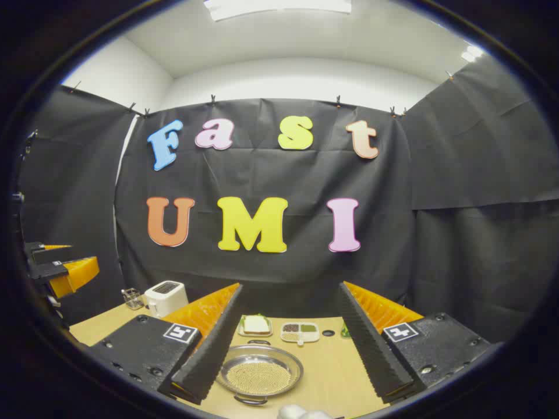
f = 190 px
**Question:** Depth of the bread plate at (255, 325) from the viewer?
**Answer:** Around 64.1 centimeters.

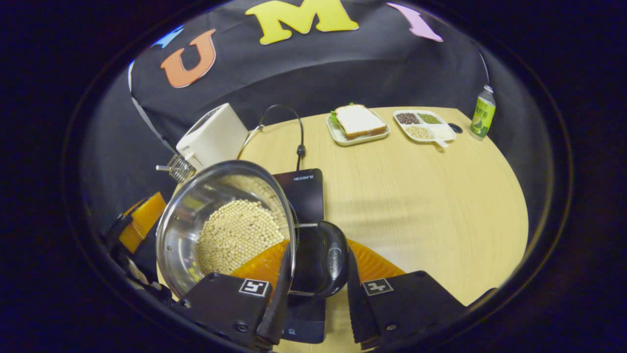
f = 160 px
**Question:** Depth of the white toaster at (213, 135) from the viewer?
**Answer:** Around 34.1 centimeters.

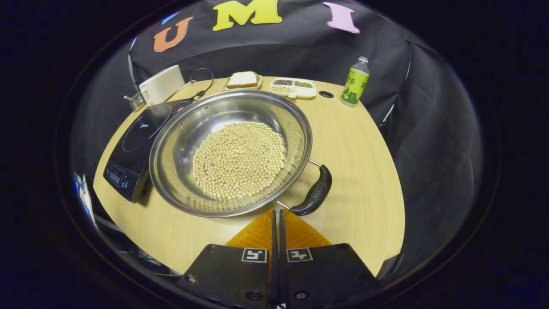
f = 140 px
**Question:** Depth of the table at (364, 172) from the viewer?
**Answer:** Around 24.4 centimeters.

